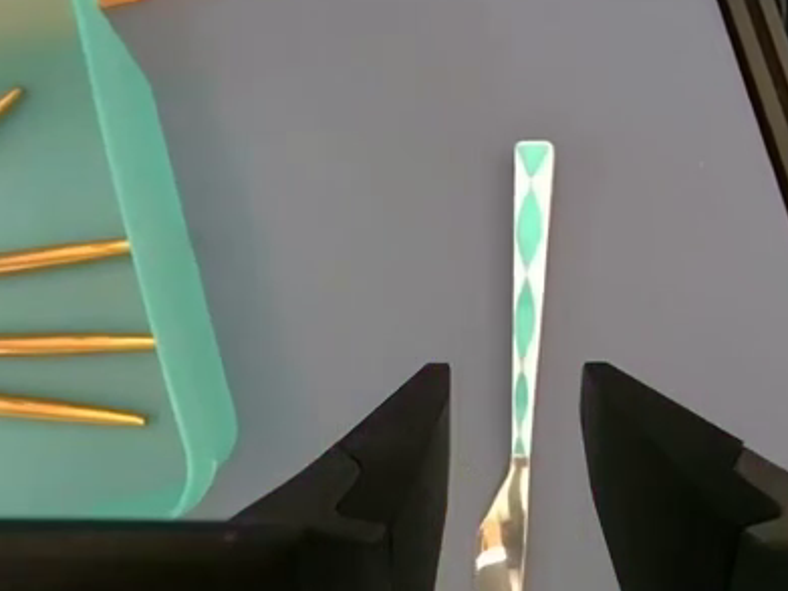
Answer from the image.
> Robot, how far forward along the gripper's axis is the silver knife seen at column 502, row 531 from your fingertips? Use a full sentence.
The gripper's remaining advance to be level with the silver knife seen at column 502, row 531 is 9.3 centimetres.
